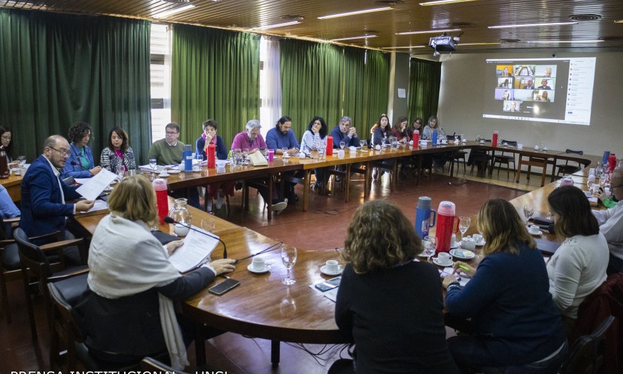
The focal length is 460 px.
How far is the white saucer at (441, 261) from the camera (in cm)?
241.4
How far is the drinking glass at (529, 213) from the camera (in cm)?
323.6
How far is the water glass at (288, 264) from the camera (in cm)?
217.2
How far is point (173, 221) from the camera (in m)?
2.493
